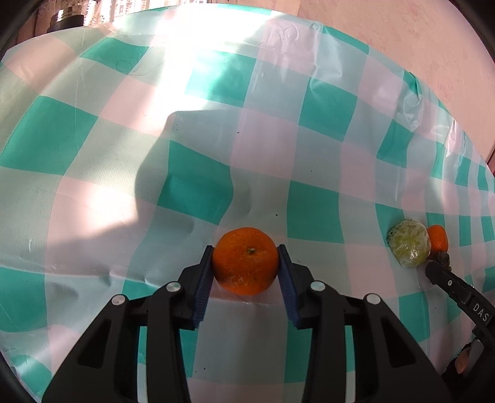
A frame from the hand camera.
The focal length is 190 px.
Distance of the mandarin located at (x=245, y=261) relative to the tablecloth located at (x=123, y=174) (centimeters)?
~7.9 cm.
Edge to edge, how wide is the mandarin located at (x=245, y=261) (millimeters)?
~37 mm.
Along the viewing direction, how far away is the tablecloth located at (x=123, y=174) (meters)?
~0.085 m.
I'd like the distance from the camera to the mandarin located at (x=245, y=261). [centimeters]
~9.7 cm.
